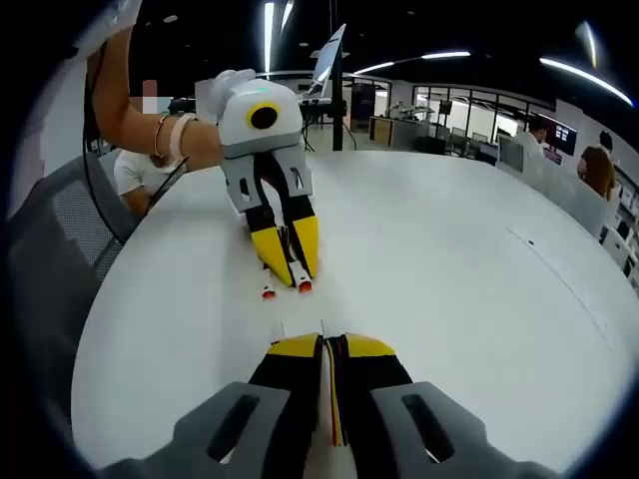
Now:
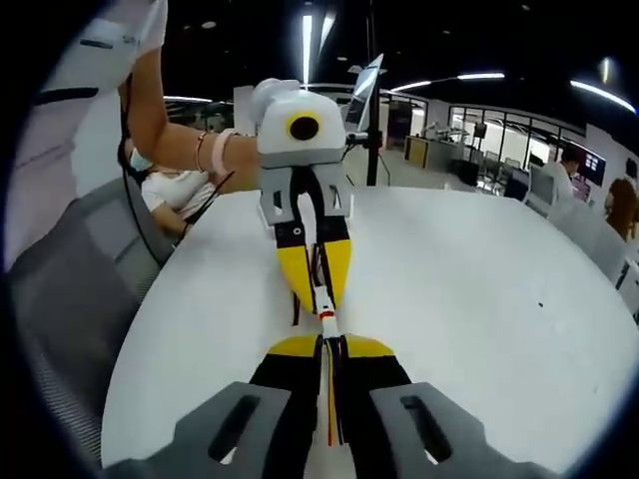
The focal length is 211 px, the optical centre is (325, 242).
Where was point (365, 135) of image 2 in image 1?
[329, 100]
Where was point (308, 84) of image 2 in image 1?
[269, 72]
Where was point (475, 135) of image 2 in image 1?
[440, 112]
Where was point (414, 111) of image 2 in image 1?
[378, 92]
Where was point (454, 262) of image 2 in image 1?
[435, 209]
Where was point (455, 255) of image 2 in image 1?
[434, 204]
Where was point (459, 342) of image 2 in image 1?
[460, 281]
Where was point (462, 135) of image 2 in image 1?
[427, 113]
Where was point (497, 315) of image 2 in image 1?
[491, 255]
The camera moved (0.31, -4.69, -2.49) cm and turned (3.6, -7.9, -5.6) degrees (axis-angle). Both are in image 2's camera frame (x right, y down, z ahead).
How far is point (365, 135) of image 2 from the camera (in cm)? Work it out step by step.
Same point in image 1: (329, 100)
Lens distortion: too large to triangulate
Depth by eye ≈ 50.0 cm
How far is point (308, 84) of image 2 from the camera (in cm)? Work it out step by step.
Same point in image 1: (269, 72)
Lens distortion: too large to triangulate
Depth by eye ≈ 495.0 cm
